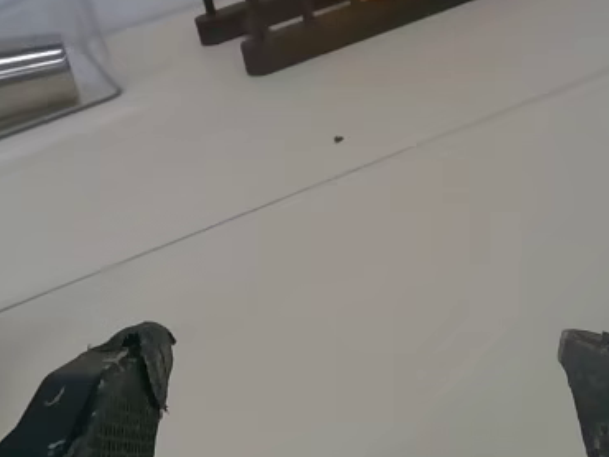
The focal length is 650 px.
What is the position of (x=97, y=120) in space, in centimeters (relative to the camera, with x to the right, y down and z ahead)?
(-13.2, -6.9, 42.8)

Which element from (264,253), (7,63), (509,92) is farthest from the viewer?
(7,63)

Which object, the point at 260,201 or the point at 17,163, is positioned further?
the point at 17,163

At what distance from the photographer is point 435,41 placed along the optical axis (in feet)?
1.387

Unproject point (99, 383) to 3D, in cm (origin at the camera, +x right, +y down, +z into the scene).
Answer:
(-2.4, 1.9, 7.7)

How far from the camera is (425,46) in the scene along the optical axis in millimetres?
421

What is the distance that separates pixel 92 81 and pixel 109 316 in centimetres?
29.2

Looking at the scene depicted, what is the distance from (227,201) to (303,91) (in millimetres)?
124

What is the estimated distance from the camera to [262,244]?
0.265 meters

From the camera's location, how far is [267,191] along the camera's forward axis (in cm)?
30.1

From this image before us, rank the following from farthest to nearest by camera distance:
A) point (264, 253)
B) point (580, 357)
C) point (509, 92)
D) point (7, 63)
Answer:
point (7, 63) → point (509, 92) → point (264, 253) → point (580, 357)

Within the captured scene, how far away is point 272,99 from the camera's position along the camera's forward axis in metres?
0.398

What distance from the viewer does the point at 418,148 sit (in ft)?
1.010

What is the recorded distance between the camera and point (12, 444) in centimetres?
6.6

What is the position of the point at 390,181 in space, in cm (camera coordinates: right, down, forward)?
(3.8, -2.0, 28.6)

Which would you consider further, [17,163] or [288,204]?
[17,163]

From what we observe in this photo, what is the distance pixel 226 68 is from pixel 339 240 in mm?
245

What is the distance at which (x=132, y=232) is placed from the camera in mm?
294

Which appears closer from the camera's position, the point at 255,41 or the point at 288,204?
the point at 288,204

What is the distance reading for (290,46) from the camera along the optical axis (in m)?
0.435

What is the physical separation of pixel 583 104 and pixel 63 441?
303mm

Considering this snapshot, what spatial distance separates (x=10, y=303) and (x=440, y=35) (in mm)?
309

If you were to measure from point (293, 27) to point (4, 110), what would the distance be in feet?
0.649
